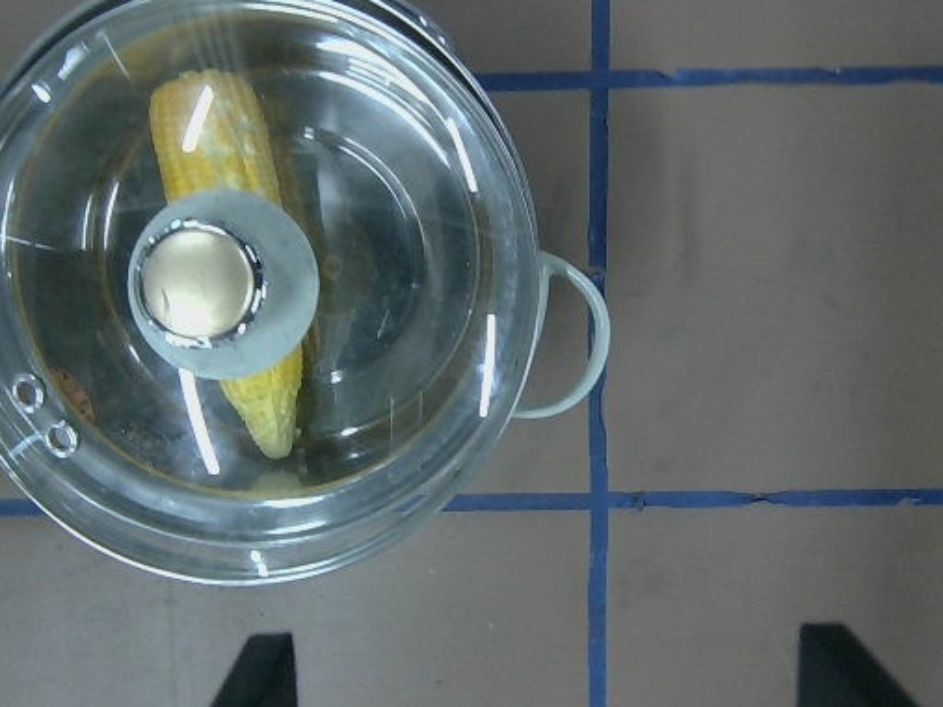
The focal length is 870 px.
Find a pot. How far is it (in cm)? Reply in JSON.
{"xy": [248, 272], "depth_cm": 28.7}
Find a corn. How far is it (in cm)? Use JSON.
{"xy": [227, 151], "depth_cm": 38.9}
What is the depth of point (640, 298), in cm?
48.5
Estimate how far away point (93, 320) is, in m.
0.389
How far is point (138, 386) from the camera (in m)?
0.390
